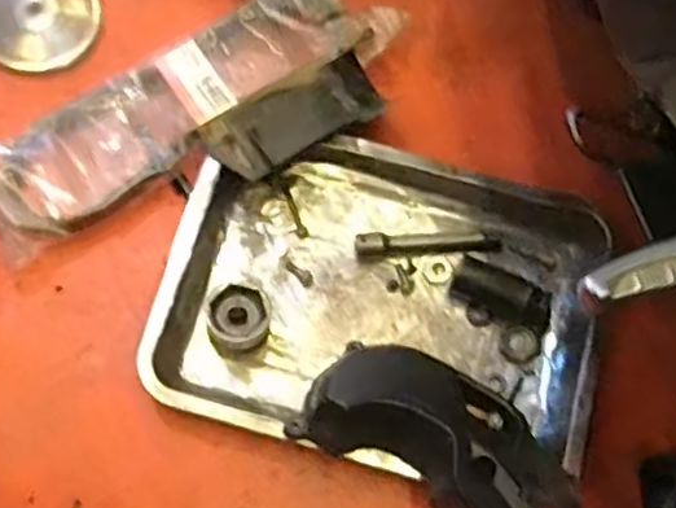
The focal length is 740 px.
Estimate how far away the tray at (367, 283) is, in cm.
60.7
